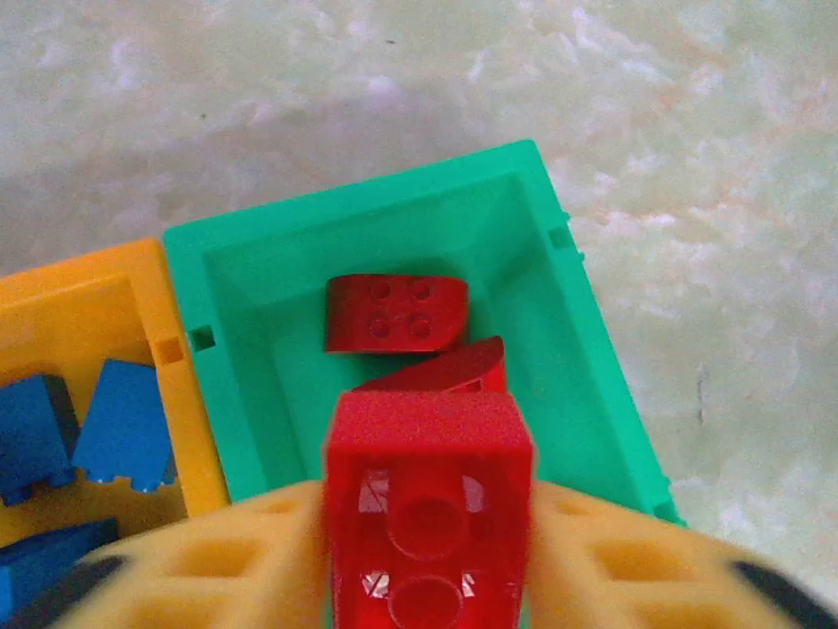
What sign is the orange bin at pixel <79, 295>'s horizontal offset from centre if rightward counts as positive, negative or positive?
Answer: negative
If someone accidentally deleted half the image and the part of the orange bin at pixel <79, 295> survived, which half went, right or left?
Answer: right
If this photo were rotated 180 degrees, which side would the green bin at pixel <605, 380> be on, right or left?
Answer: left
